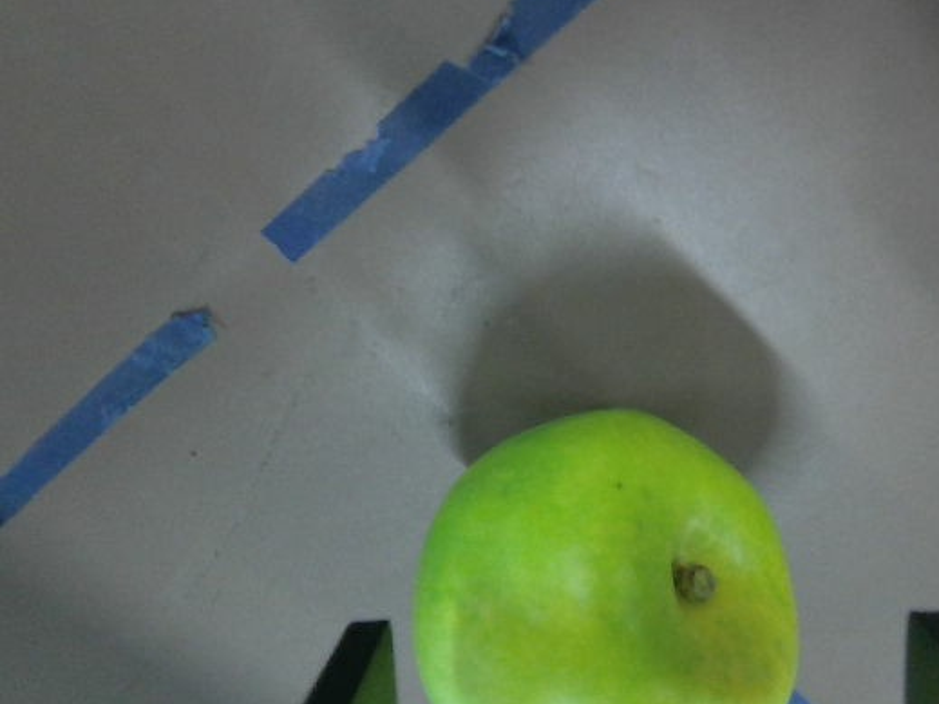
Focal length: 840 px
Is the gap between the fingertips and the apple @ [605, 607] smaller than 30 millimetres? yep
